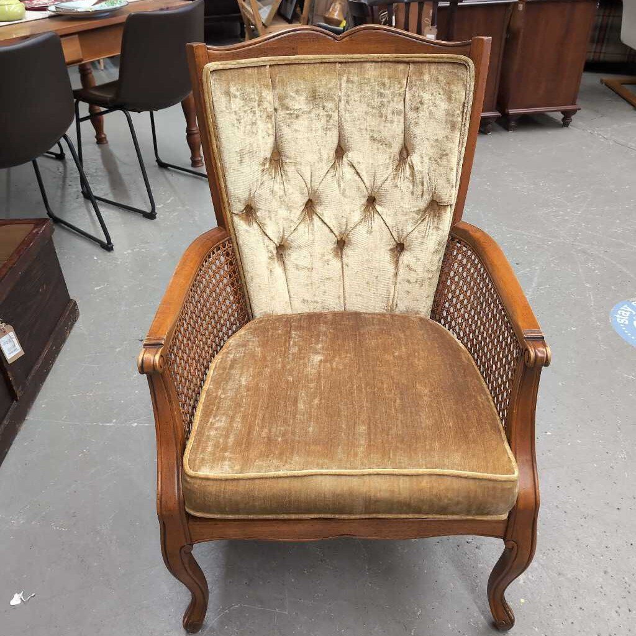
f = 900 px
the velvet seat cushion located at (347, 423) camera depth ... 1.463 meters
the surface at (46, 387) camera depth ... 2.103 meters
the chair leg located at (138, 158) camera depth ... 2.927 meters
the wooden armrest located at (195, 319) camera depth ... 1.581 meters
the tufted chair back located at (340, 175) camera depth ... 1.688 meters
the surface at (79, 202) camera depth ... 3.091 meters
